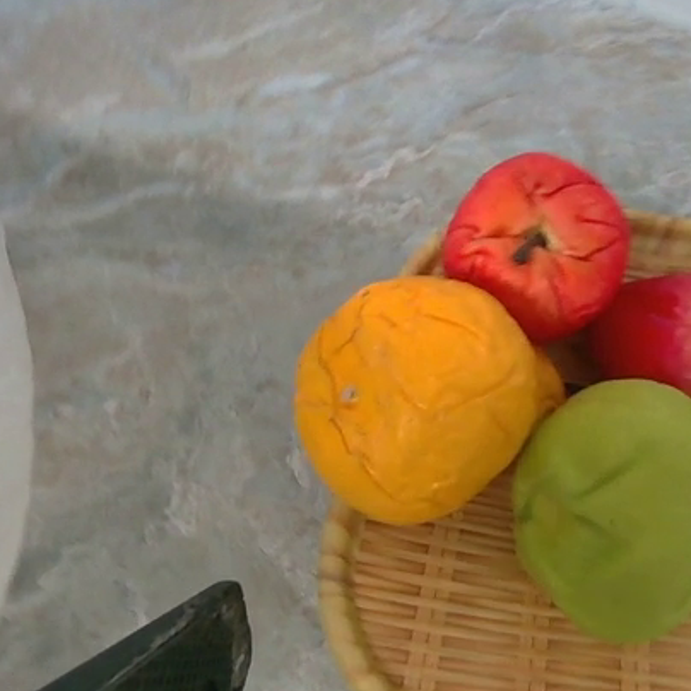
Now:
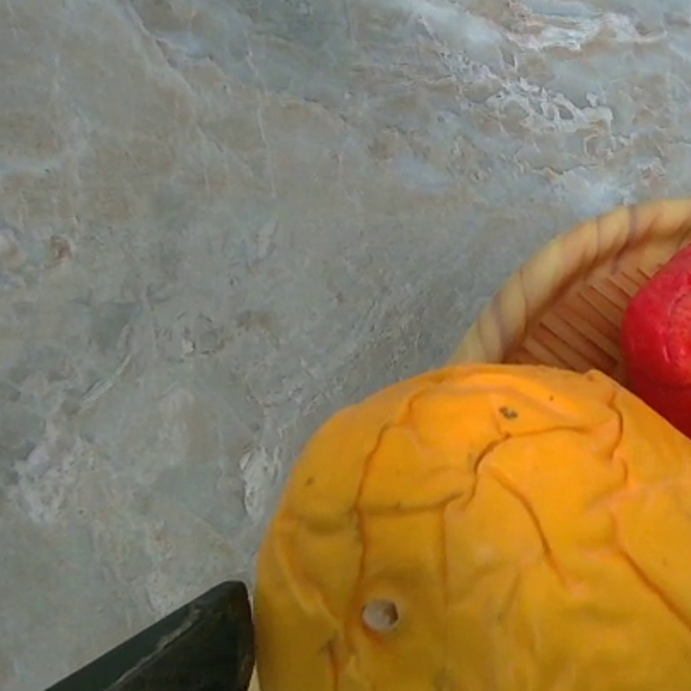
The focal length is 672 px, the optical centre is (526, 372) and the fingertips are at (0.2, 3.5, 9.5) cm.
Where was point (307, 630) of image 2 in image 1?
[320, 417]
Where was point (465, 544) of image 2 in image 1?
[368, 347]
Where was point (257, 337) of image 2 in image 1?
[270, 393]
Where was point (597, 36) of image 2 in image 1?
[395, 164]
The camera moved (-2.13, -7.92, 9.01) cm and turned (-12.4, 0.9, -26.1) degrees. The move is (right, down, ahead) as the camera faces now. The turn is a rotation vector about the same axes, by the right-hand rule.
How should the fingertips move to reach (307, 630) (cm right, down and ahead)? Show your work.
In image 1: (320, 417)
Lens distortion: small
Without the rotation = (320, 417) rotated by (12.4, -0.9, 26.1) degrees = (338, 174)
Disparity in y = 174 − 630 = -456 px
Pixels from centre = 174 − 372 = -198 px
Depth = (focal length × move down − pixels from centre × move ahead) / disparity = (672 × (-7.92) − (-198) × 9.01) / (-456) = (-5322.24 − (-1783.98)) / (-456) = -3538.26 / (-456) = 7.8 cm
Right of the camera = (x − centre x) × depth / focal length = (307 − 526) × 7.8 / 672 = -2.5 cm
Down from the camera = (y − centre y) × depth / focal length = (630 − 372) × 7.8 / 672 = 3.0 cm
From the fingertips = (right, down, depth) − fingertips = (-2.5, 3.0, 7.8) − (0.2, 3.5, 9.5) = (-2.7, -0.5, -1.7) cm
Would the fingertips close on that exact spot? maybe
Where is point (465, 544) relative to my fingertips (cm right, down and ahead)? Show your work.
In image 1: (368, 347)
Lens distortion: small
Without the rotation = (368, 347) rotated by (12.4, -0.9, 26.1) degrees = (412, 129)
Disparity in y = 129 − 544 = -415 px
Pixels from centre = 129 − 372 = -243 px
Depth = (focal length × move down − pixels from centre × move ahead) / disparity = (672 × (-7.92) − (-243) × 9.01) / (-415) = (-5322.24 − (-2189.43)) / (-415) = -3132.81 / (-415) = 7.5 cm
Right of the camera = (x − centre x) × depth / focal length = (465 − 526) × 7.5 / 672 = -0.7 cm
Down from the camera = (y − centre y) × depth / focal length = (544 − 372) × 7.5 / 672 = 1.9 cm
From the fingertips = (right, down, depth) − fingertips = (-0.7, 1.9, 7.5) − (0.2, 3.5, 9.5) = (-0.9, -1.6, -2.0) cm
Would the fingertips close on that exact spot? no
